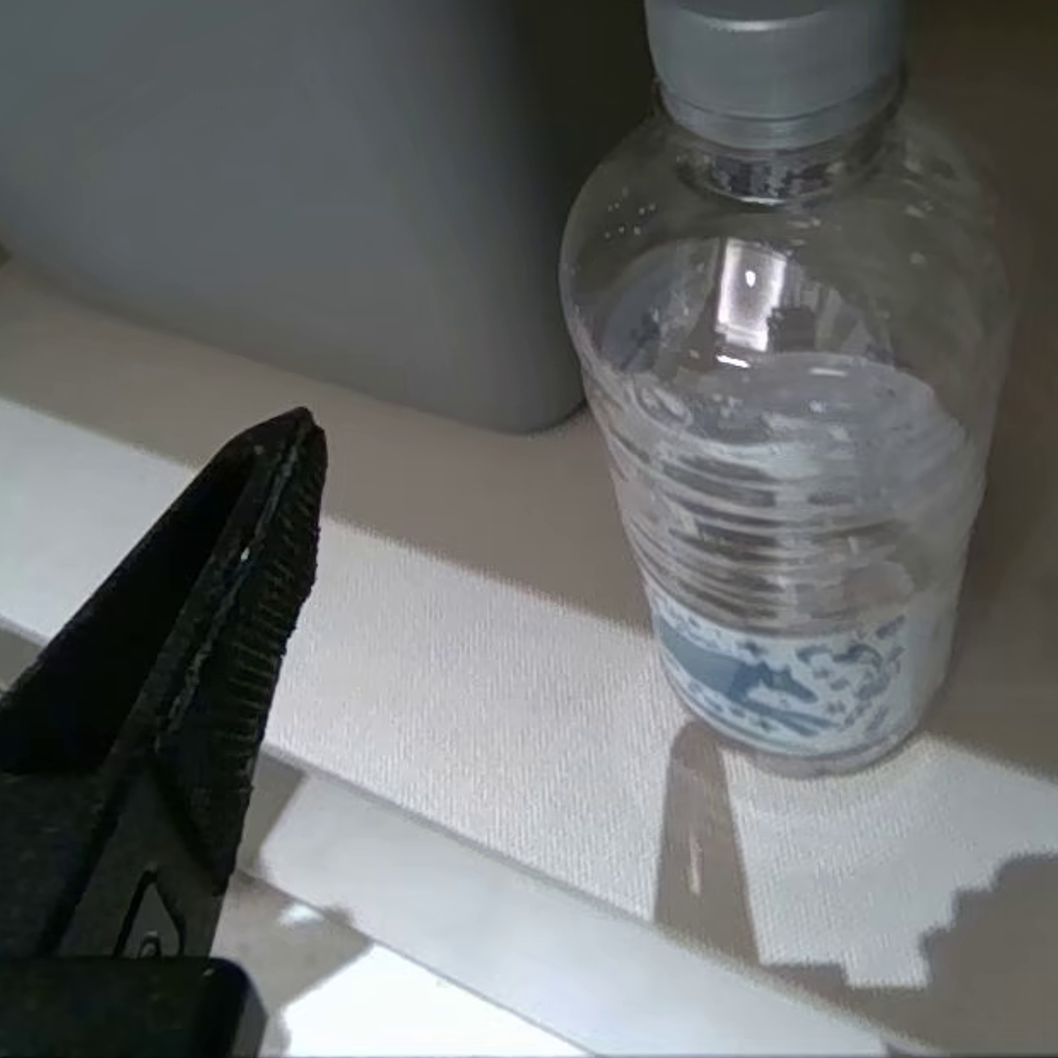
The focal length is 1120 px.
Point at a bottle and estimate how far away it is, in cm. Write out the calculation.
Location: (785, 277)
Endpoints: (587, 387), (1007, 274)
Size in the image = sqrt((1007 - 587)^2 + (387 - 274)^2) = 435 px
Actual size ≈ 6.8 cm
Distance from the camera = focal length * actual size / size in the image = 1120 * 6.8 / 435 = 17.5 cm
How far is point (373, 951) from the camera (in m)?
0.693
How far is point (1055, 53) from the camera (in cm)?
42.0
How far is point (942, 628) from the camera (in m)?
0.232
